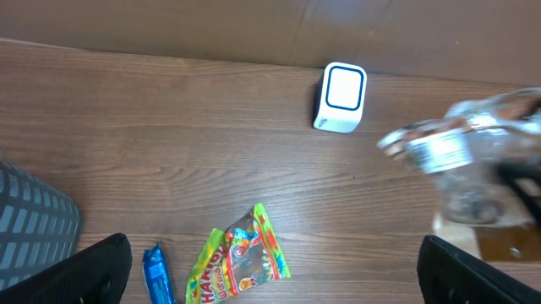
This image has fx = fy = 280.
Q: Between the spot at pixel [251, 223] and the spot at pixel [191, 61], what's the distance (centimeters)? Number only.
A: 38.1
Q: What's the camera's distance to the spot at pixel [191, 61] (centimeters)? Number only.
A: 60.8
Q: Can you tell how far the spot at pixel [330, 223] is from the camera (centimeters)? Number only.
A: 53.7
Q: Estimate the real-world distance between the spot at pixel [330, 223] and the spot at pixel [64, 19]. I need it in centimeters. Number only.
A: 64.8
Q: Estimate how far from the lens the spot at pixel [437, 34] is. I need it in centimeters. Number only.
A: 55.4
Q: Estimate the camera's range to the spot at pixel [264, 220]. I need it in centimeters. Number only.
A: 47.3
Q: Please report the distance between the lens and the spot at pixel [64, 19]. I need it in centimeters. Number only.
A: 52.4
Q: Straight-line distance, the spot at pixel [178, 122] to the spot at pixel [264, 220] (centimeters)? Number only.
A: 26.5
